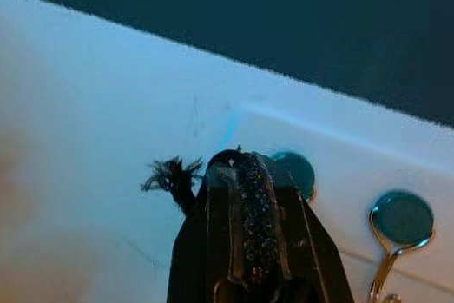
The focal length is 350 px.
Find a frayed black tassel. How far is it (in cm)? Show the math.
Position in the image: (174, 179)
Edge pixels: (152, 167), (192, 187)
Apparent span = √((192 - 152)² + (187 - 167)²) = 45 px
Physical span ≈ 1.9 cm
Depth = focal length × physical span / apparent span = 350 × 1.9 / 45 = 14.8 cm
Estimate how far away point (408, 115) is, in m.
0.138
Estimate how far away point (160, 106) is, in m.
0.149
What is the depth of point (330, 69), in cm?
14.6
